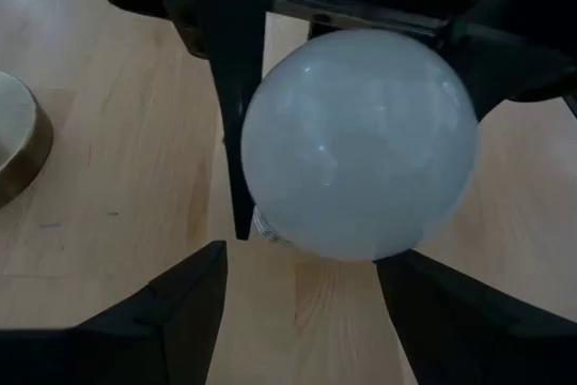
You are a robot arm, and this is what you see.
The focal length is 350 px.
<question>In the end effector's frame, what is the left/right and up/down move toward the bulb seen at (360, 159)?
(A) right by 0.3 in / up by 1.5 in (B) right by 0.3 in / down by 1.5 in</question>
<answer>(A) right by 0.3 in / up by 1.5 in</answer>
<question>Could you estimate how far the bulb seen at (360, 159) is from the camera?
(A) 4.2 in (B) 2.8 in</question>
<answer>(B) 2.8 in</answer>
